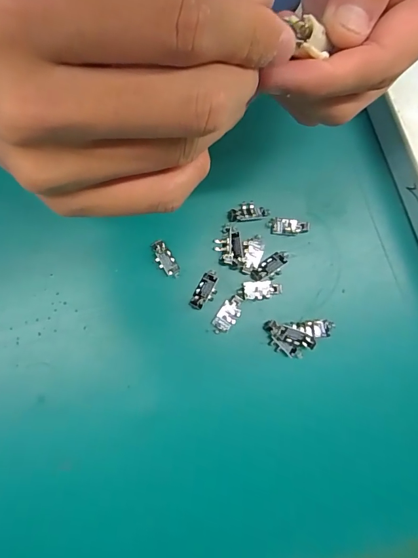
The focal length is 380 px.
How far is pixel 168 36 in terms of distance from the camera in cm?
8.2

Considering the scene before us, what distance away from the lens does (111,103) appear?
0.297 ft

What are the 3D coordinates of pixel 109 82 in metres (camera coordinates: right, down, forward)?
(-0.027, -0.053, 0.088)

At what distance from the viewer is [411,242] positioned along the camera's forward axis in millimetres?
277

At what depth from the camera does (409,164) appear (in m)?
0.254

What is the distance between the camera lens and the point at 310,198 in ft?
0.880

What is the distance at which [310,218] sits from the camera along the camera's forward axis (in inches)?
10.52

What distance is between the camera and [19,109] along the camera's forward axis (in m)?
0.084

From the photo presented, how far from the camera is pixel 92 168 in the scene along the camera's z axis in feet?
0.367

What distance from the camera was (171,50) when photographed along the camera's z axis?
0.085m

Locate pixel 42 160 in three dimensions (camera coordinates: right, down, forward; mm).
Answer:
(-51, -38, 103)
